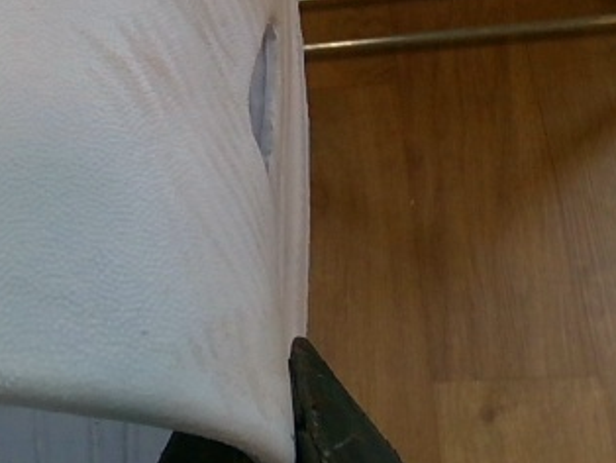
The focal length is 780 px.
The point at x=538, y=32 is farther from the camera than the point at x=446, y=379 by 5 inches.
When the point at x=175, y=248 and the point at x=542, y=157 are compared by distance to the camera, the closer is the point at x=175, y=248.
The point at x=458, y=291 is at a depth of 22 inches.
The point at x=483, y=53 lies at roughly 25 inches from the camera.
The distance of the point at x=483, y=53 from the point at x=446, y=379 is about 11 inches.
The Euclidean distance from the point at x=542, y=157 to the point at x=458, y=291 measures 5 inches.
